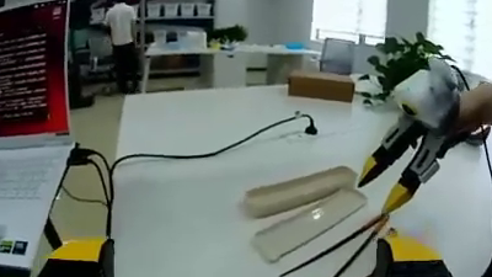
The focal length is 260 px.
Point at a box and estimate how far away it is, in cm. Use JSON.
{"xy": [309, 84], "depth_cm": 113.2}
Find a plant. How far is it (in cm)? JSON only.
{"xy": [402, 58], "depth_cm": 102.0}
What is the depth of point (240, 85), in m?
3.17
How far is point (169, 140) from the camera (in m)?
0.67
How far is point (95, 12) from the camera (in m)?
4.25
